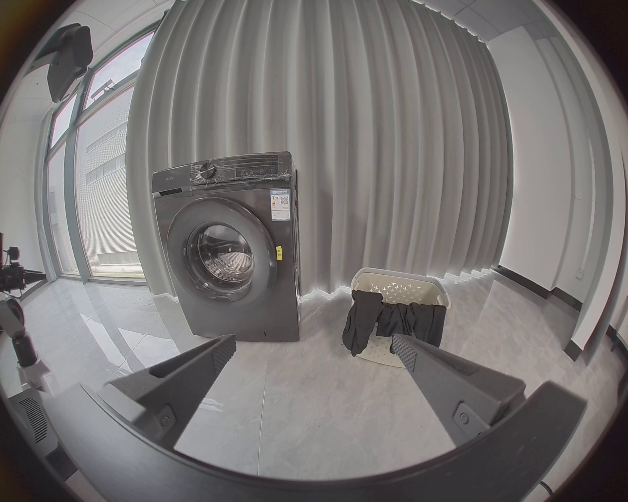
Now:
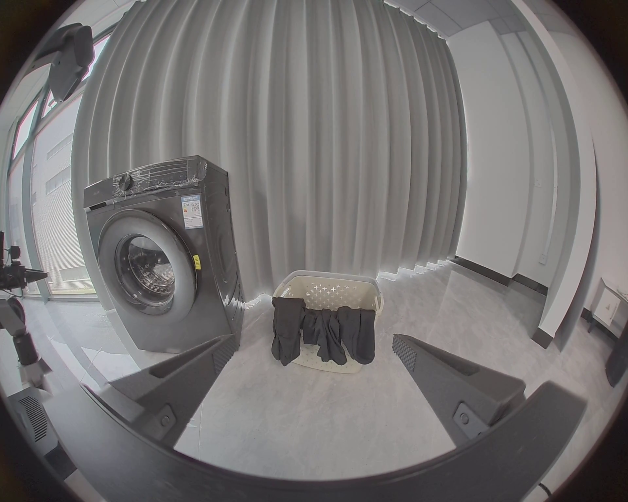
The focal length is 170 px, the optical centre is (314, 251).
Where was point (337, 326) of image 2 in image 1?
[413, 319]
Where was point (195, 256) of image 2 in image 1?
[278, 247]
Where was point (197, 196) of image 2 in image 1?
[287, 190]
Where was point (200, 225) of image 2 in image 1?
[288, 217]
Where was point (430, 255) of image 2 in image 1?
[476, 263]
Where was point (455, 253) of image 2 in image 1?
[499, 262]
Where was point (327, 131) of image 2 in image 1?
[389, 136]
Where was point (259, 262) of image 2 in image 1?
[318, 259]
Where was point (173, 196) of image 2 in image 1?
[262, 188]
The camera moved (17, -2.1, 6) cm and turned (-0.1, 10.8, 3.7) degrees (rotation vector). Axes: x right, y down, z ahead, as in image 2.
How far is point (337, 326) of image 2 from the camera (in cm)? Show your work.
Same point in image 1: (413, 319)
Lens distortion: too large to triangulate
Depth ≈ 48.1 cm
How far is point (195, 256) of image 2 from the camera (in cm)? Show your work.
Same point in image 1: (278, 247)
Lens distortion: too large to triangulate
Depth ≈ 52.5 cm
